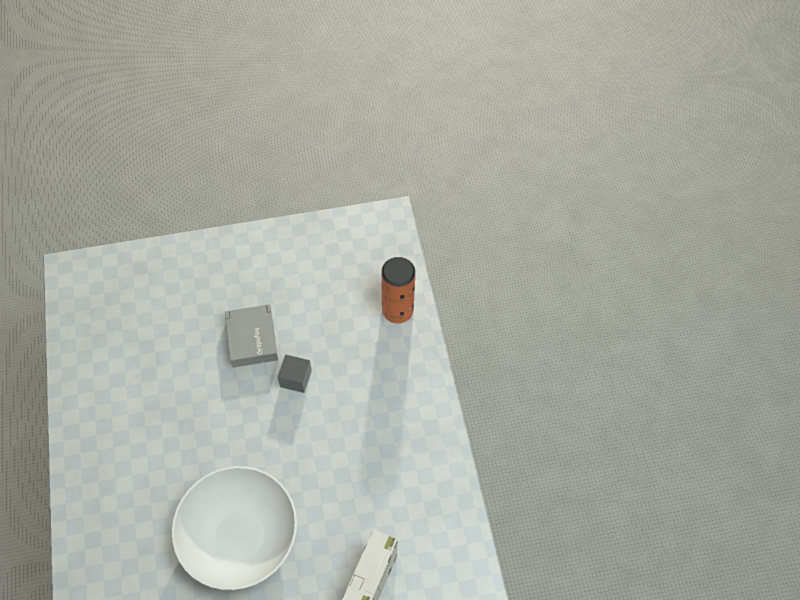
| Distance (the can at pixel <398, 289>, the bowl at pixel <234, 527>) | 0.43 m |
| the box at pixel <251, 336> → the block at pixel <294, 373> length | 0.10 m |
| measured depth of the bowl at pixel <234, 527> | 1.40 m |
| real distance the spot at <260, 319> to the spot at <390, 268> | 0.24 m |
